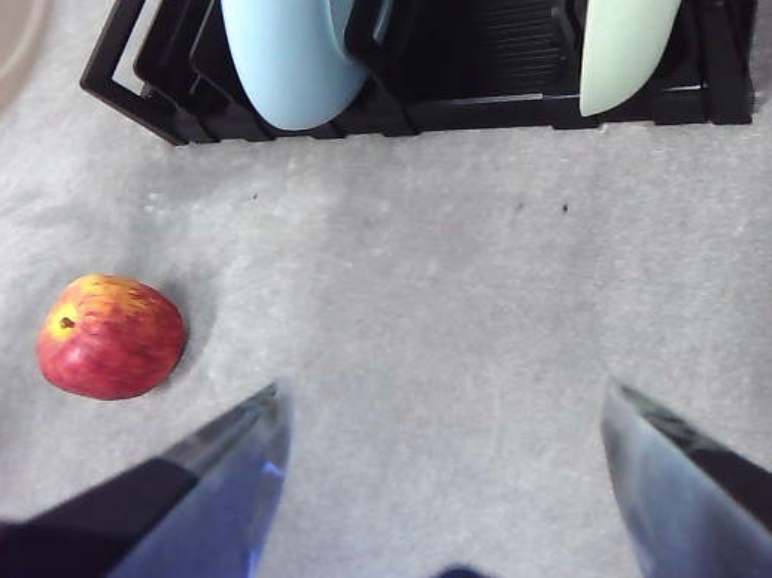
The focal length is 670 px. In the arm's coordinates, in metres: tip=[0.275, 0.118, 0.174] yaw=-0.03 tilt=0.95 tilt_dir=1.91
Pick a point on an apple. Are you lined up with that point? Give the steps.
Apple: at (112, 335)
Going straight down, the gripper lands at: (636, 512)
Offset right in the picture ≈ -0.263 m
Offset up in the picture ≈ 0.098 m
Picture right, in the arm's axes = (cos(yaw), sin(yaw)) = (cos(-0.03), sin(-0.03)) = (1.000, -0.030)
Picture up, in the arm's axes = (-sin(yaw), cos(yaw)) = (0.030, 1.000)
Move = offset right × picture right + offset up × picture up = -0.263 × (1.000, -0.030) + 0.098 × (0.030, 1.000) = (-0.260, 0.106) m
New position = tip + move = (0.275, 0.118) + (-0.260, 0.106) = (0.015, 0.224) m
Length of the move = √((-0.260)² + 0.106²) = 0.281 m
Lined up (within 0.02 m)? 0.281 ≥ 0.02, so no
